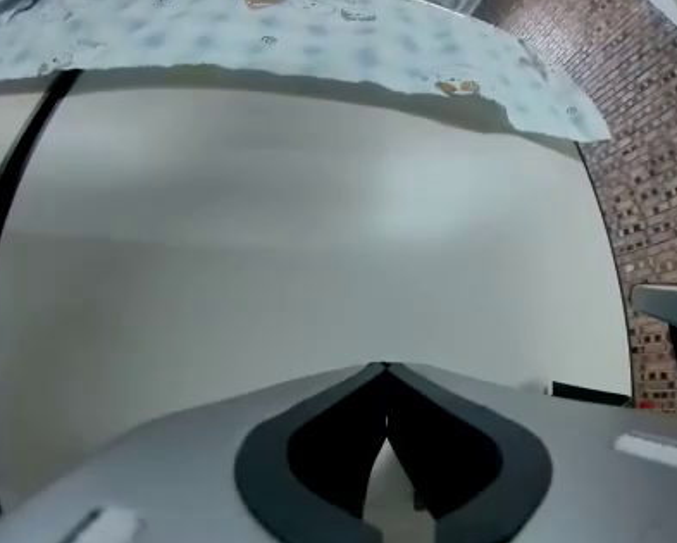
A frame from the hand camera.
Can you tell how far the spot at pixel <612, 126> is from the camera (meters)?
1.166 m

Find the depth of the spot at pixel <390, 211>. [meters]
0.254 m

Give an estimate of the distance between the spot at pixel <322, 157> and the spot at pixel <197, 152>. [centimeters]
13.1 cm

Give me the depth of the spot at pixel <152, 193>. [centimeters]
22.7 cm

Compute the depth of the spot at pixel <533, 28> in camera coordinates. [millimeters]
1680 mm

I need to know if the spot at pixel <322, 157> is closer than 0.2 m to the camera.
No

